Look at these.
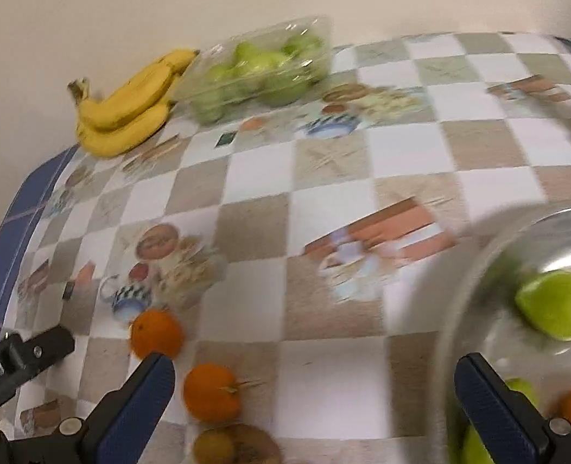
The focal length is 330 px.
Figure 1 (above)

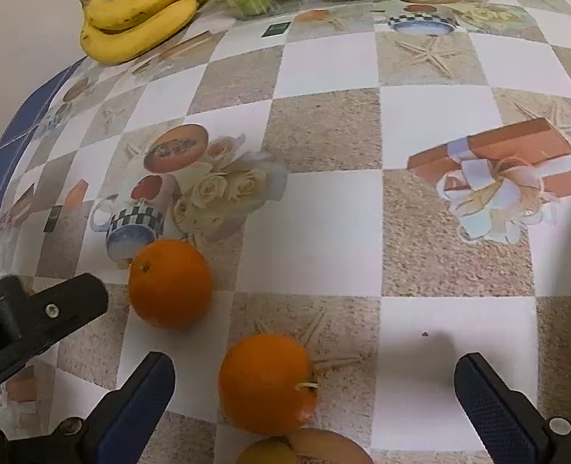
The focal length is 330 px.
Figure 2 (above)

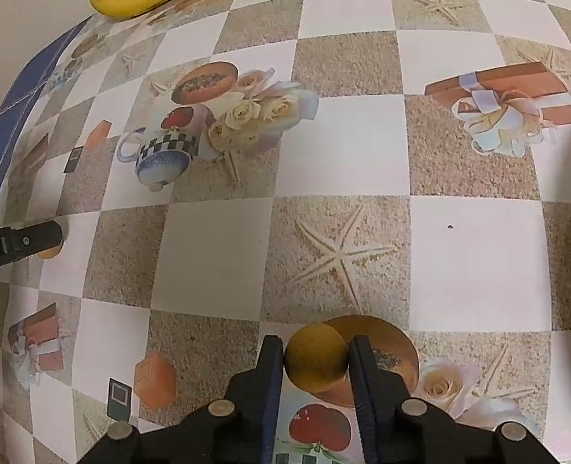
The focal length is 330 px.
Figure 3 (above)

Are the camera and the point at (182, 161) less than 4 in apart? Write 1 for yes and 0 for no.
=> 0
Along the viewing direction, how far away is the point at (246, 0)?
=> 9.5 in.
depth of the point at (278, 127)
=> 7.1 in.
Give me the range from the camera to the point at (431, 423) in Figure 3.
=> 2.6 in.
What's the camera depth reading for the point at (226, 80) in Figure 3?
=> 8.2 in.
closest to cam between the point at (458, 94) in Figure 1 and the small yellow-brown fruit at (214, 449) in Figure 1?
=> The small yellow-brown fruit at (214, 449) in Figure 1.
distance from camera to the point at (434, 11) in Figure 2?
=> 7.8 in.
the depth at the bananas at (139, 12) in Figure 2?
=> 11.1 in.
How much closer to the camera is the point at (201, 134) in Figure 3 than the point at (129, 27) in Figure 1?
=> 7.6 in.
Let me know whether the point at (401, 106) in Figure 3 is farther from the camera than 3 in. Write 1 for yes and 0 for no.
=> 1
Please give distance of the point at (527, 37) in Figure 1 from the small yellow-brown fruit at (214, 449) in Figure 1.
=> 21.3 in.
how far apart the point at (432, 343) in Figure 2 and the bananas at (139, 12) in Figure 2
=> 15.7 in.
